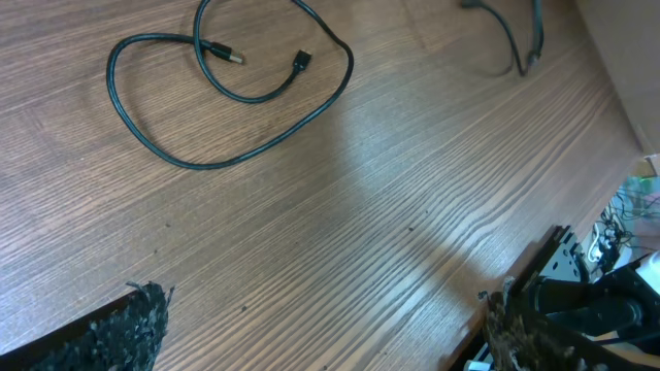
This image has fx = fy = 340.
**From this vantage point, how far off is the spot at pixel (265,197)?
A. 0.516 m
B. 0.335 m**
B

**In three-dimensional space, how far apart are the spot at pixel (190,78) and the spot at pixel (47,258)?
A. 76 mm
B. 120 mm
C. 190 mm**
C

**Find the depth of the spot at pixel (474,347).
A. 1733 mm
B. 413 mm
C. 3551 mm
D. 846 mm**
B

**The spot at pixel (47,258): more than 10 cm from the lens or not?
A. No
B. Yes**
B

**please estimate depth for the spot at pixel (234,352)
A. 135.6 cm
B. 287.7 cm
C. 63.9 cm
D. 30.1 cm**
D

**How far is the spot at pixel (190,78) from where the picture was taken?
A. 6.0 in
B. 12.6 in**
B

